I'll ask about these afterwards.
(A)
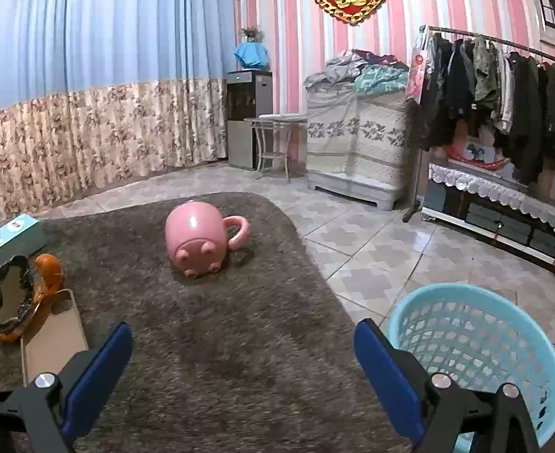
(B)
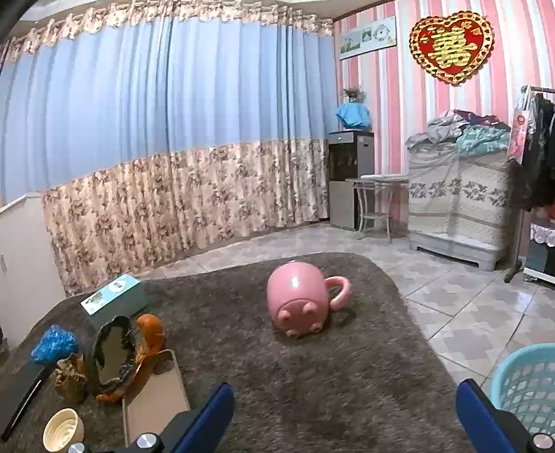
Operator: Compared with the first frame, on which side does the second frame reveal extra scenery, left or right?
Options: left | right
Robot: left
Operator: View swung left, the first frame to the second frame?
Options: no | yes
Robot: yes
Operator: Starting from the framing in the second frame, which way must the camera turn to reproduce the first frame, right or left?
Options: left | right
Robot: right
